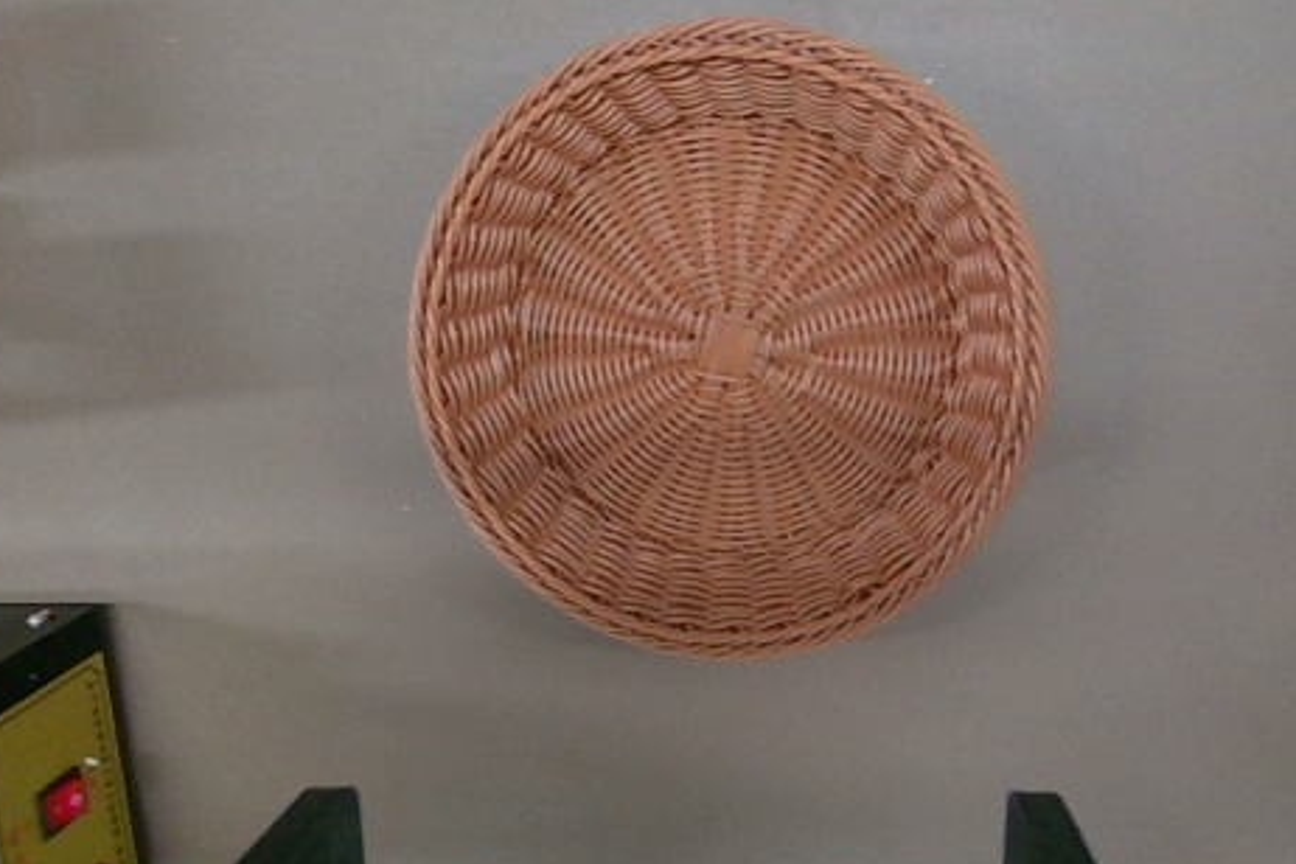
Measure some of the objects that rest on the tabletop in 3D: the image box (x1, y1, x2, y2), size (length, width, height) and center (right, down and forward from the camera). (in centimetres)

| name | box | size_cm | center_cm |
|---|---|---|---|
| round wicker basket | [410, 20, 1049, 656] | [28.3, 28.1, 6.0] | [4.0, -3.9, 52.4] |

